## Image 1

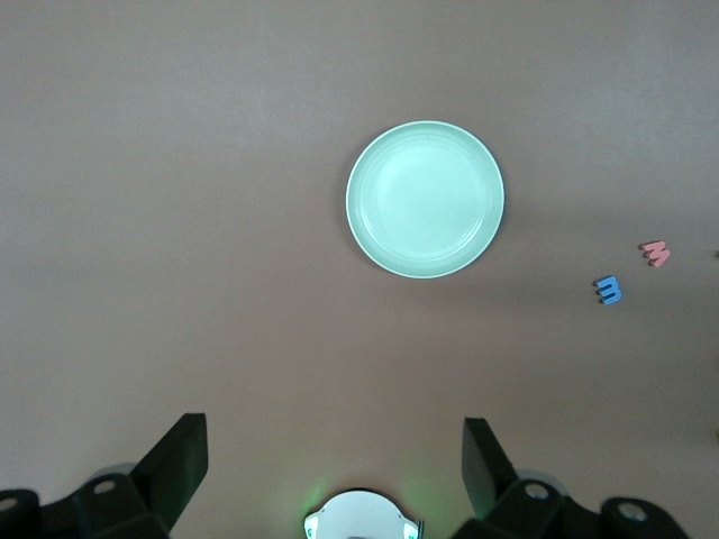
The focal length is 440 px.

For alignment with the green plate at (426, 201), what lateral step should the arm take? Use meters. Right by 0.093 m.
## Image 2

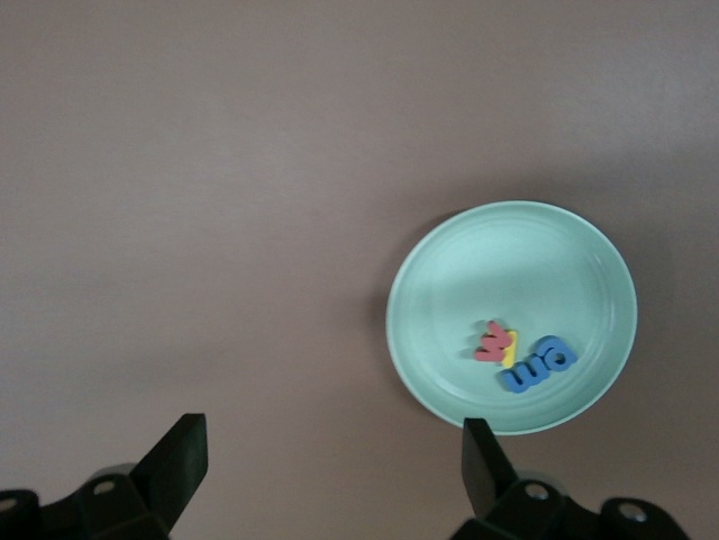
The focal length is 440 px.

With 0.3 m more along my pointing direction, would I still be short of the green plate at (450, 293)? No.
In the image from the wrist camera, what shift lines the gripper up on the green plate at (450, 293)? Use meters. Right by 0.085 m, up by 0.027 m.
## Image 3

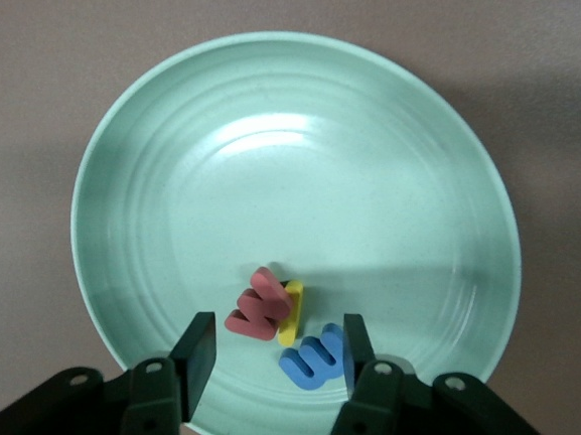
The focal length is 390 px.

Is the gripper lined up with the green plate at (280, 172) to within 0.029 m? No.
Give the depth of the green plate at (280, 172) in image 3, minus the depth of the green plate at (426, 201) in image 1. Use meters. -0.391 m.
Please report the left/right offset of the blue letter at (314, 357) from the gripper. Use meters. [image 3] Right by 0.016 m.
